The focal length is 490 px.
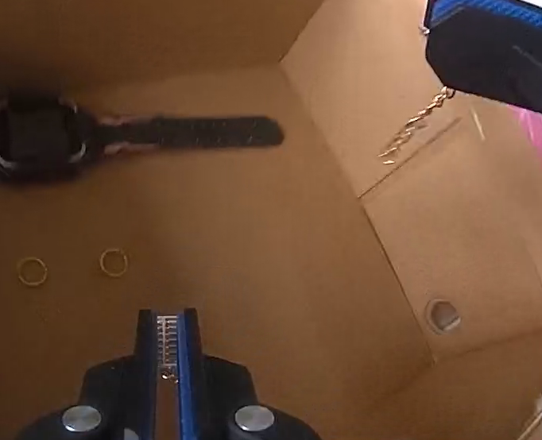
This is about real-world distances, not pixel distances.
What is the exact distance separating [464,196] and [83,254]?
195 millimetres

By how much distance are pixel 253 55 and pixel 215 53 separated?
1.18 inches

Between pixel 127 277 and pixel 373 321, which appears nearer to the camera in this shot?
pixel 127 277

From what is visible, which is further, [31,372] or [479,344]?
[479,344]

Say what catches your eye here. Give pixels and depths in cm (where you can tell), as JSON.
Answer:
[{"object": "black watch", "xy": [36, 141], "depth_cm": 21.2}, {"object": "thin gold chain", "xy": [415, 124]}]

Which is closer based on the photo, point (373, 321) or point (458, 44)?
point (458, 44)

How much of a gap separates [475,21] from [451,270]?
177mm

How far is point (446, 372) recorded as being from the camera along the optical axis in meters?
0.255

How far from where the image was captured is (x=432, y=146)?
0.256 metres

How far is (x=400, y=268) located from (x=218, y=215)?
0.384ft

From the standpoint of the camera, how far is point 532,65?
0.108 m

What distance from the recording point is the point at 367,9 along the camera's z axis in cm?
26.0

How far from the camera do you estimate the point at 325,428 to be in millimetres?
238

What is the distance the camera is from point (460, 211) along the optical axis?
251 mm

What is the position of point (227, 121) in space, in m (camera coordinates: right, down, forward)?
(-0.024, -0.057, 0.281)

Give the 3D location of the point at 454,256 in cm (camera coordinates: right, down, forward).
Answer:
(10.4, 2.0, 26.1)

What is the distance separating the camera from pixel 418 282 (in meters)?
0.285

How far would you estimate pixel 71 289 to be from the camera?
204 millimetres
